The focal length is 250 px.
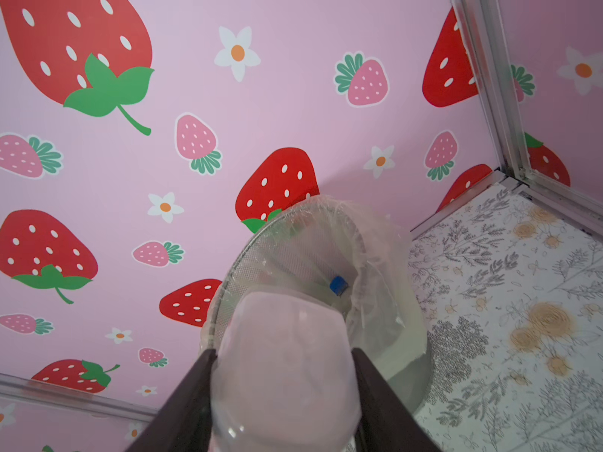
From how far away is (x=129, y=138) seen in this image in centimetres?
37.8

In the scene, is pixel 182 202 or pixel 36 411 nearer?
pixel 182 202

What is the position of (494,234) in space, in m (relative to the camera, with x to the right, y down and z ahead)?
(0.345, 0.014, 0.483)

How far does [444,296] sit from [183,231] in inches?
19.87

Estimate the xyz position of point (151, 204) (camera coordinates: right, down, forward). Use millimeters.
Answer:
(-277, -37, 447)

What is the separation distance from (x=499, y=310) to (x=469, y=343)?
0.067 m

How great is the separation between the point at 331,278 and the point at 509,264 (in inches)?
11.51

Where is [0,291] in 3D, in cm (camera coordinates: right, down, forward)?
(-61.2, 12.5, 47.4)

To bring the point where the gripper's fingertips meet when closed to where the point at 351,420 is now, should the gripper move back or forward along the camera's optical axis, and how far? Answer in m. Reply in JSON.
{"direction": "back", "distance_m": 0.018}

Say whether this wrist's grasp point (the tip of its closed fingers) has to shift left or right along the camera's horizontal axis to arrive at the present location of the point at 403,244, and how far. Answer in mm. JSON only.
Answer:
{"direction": "right", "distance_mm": 108}

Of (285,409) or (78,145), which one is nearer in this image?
(285,409)

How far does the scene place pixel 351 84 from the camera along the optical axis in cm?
40.6

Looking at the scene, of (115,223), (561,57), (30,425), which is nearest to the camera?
(561,57)

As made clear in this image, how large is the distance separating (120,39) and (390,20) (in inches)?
14.60

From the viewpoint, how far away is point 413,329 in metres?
0.247

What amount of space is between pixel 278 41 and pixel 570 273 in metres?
0.521

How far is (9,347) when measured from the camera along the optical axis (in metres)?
0.557

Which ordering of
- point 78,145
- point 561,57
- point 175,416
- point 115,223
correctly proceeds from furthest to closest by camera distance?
point 115,223, point 78,145, point 561,57, point 175,416

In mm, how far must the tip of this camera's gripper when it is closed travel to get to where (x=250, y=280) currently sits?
360

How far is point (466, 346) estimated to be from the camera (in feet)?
1.384

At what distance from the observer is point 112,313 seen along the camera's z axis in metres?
0.571

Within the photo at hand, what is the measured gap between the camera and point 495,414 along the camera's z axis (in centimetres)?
36.5

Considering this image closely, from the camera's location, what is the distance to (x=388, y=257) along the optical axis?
24.6 centimetres

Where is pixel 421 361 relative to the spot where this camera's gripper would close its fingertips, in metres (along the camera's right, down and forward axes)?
(0.184, 0.140, 0.300)

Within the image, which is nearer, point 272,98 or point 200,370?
point 200,370

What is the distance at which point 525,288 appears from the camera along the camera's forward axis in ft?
1.364

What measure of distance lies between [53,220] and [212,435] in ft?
1.783
